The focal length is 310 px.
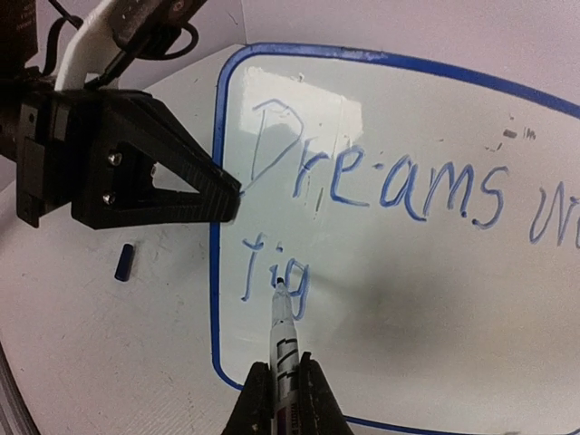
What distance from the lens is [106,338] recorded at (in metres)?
0.247

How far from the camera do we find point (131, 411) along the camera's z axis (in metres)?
0.204

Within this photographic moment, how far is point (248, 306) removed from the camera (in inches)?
6.60

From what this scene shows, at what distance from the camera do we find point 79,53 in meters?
0.117

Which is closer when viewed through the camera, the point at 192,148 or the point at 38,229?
the point at 192,148

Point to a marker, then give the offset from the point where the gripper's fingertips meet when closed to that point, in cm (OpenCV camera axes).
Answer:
(283, 335), offset (-0.2, -0.9, 1.2)

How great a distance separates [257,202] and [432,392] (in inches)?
5.83

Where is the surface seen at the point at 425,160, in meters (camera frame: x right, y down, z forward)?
(0.059, -0.023, 0.119)

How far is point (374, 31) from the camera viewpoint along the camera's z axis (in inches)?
20.03

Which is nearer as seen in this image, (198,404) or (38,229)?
(198,404)

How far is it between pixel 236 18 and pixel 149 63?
10.49 inches

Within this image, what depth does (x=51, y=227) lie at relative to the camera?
34.5 cm

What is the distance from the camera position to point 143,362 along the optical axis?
0.233m

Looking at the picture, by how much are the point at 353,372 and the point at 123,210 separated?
15.3 cm

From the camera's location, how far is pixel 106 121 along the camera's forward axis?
12.6cm

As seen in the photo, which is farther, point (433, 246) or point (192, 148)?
point (192, 148)

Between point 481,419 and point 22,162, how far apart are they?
29.8cm

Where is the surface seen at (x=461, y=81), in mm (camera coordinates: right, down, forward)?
(72, -55, 104)
